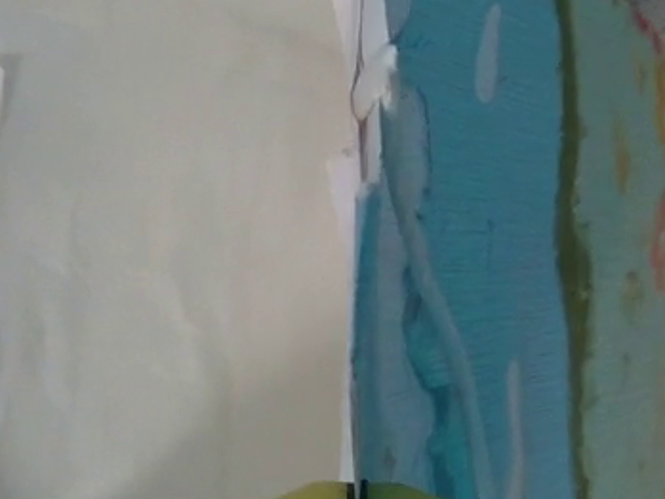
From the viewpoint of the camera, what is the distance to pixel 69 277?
39.9 centimetres

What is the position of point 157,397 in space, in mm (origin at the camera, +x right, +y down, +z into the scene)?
(-88, 74, 378)

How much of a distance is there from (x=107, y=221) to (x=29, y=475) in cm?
13.7

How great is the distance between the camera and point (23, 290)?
40.3 cm

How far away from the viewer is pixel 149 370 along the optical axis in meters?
0.38

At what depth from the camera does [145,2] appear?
40.5 cm

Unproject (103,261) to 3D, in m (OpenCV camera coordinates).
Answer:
(-0.121, 0.007, 0.397)

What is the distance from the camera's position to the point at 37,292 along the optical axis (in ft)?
1.32

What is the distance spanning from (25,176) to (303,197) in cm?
15.9

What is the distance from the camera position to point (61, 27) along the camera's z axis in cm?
41.5

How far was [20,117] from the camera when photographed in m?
0.41

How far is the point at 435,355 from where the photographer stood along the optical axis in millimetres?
111

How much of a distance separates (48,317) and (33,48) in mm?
150

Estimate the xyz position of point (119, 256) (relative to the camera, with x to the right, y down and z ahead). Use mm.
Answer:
(-112, 3, 396)

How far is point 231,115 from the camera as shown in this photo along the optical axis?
389 mm

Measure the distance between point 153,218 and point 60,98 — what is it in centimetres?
8.9
